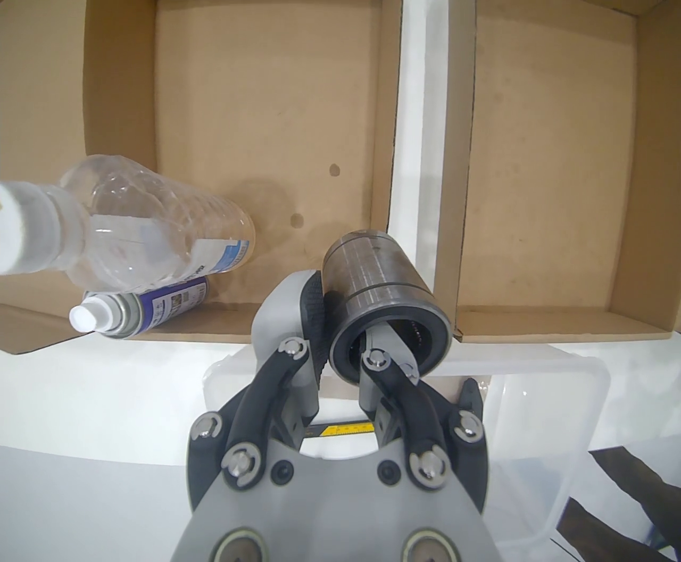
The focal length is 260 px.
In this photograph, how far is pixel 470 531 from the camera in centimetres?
4.9

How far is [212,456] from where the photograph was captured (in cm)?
6.7

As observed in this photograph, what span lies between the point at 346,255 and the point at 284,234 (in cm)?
11.6

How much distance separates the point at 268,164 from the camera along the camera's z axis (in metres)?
0.231

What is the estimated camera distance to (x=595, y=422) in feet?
0.594

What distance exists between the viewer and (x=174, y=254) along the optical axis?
0.120m

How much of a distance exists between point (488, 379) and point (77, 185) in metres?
0.359

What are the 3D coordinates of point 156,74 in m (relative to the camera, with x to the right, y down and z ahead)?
(-0.161, -0.196, 0.213)

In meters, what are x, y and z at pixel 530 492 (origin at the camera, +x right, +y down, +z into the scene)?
(0.197, 0.203, 0.237)

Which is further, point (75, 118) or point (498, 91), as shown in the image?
point (498, 91)

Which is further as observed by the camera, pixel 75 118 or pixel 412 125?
pixel 412 125

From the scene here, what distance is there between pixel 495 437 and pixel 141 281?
38.2 centimetres

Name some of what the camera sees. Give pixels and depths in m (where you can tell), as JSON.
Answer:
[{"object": "spray can", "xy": [144, 308], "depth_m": 0.166}, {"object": "clear bottle", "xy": [149, 234]}, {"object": "clear bin", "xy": [532, 366]}, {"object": "steel bearing sleeve", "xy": [380, 298], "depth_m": 0.112}]

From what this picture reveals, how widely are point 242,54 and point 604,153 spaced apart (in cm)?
35.6

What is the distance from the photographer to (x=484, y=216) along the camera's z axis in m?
0.241

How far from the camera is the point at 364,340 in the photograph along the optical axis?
11.5 cm

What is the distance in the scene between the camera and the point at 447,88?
0.706 feet

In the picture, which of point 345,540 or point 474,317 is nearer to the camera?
point 345,540
